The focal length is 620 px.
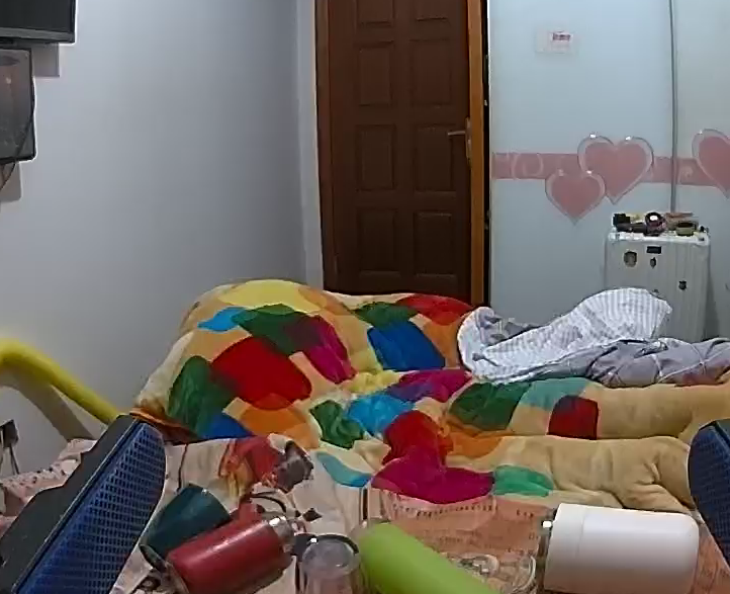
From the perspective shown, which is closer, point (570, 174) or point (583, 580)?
point (583, 580)

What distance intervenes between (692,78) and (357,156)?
1673 mm

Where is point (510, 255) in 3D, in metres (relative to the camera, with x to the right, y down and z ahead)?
(0.554, -0.157, 2.350)

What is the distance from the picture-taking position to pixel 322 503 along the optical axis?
78.8 centimetres

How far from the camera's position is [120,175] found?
1.871 meters

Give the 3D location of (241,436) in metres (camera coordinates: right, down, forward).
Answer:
(-0.190, 0.213, 0.928)

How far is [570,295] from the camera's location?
230.0 cm

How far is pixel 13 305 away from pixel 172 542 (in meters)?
1.197

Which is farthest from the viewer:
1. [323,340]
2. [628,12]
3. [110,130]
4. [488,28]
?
[488,28]

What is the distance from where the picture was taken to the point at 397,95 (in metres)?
2.931

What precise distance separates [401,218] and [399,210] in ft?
0.120

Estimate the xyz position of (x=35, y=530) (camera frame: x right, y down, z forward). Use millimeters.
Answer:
(-54, 38, 87)

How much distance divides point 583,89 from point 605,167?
30.0 centimetres

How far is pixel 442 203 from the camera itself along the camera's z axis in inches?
117.94

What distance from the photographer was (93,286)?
5.852 feet

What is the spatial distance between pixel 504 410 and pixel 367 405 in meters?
0.247

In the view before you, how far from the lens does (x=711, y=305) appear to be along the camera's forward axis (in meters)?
2.087

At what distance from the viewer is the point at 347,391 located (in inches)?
45.08

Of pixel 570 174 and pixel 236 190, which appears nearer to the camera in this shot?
pixel 570 174

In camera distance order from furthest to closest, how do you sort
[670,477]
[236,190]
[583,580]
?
[236,190] > [670,477] > [583,580]

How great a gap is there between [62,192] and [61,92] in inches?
11.22

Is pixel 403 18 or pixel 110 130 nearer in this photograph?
pixel 110 130

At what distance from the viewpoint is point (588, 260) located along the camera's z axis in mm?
2244
